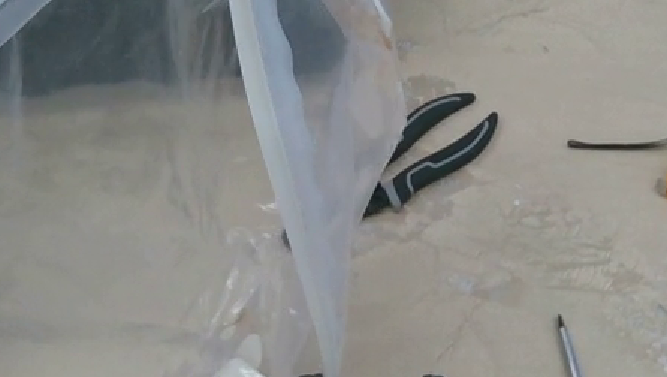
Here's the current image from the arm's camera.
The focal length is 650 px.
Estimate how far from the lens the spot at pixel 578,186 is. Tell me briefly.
Somewhere near 43.4 centimetres.
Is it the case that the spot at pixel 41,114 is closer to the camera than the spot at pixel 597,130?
No
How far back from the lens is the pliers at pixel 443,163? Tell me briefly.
Somewhere near 45.0 centimetres.
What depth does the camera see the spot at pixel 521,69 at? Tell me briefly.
The camera is 49.6 centimetres from the spot at pixel 521,69.
